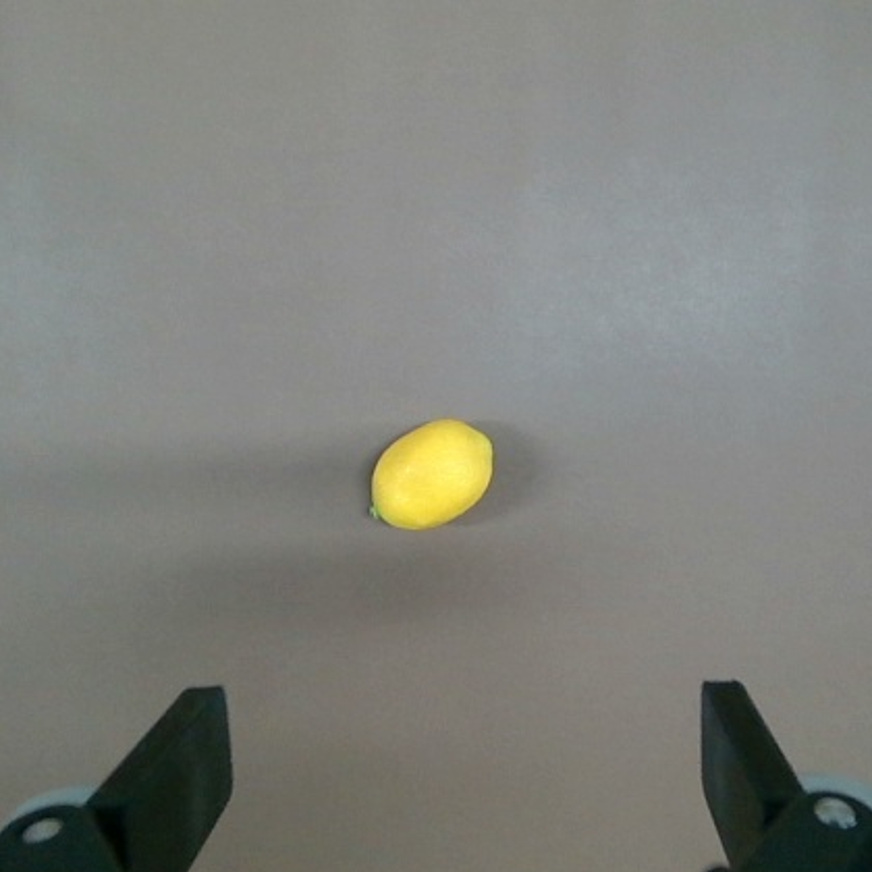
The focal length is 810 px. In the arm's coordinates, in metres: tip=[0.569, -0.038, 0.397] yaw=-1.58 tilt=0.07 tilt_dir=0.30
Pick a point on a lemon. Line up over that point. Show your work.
Lemon: at (434, 472)
Where the gripper would land: (512, 461)
Error right in the image ≈ -0.047 m
Error up in the image ≈ 0.001 m
Image right, in the arm's axes = (cos(yaw), sin(yaw)) = (cos(-1.58), sin(-1.58)) = (-0.009, -1.000)
Image up, in the arm's axes = (-sin(yaw), cos(yaw)) = (1.000, -0.009)
Move = error right * image right + error up * image up = -0.047 * (-0.009, -1.000) + 0.001 * (1.000, -0.009) = (0.001, 0.047) m
Target = tip + move = (0.569, -0.038) + (0.001, 0.047) = (0.570, 0.009) m
Distance to move = sqrt(0.001^2 + 0.047^2) = 0.047 m
Already lined up (within 0.02 m)? 0.047 >= 0.02, so no
